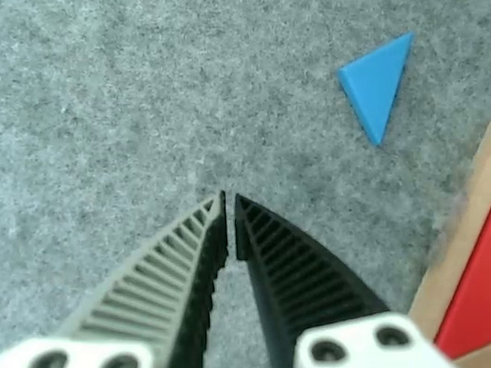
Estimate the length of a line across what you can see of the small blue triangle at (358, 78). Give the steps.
Real size ≈ 2.5 cm
Edge pixels: (337, 72), (397, 90)
Size in the image = √((397 − 337)² + (90 − 72)²) = 63 px
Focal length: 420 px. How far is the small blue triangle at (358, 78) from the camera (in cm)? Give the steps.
Depth = focal length × real size ÷ size in the image = 420 × 2.5 ÷ 63 = 16.7 cm
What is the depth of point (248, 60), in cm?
17.4
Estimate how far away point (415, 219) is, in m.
0.18
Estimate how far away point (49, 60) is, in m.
0.17
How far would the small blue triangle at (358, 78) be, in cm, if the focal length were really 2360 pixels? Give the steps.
Depth = focal length × real size ÷ size in the image = 2360 × 2.5 ÷ 63 = 93.7 cm
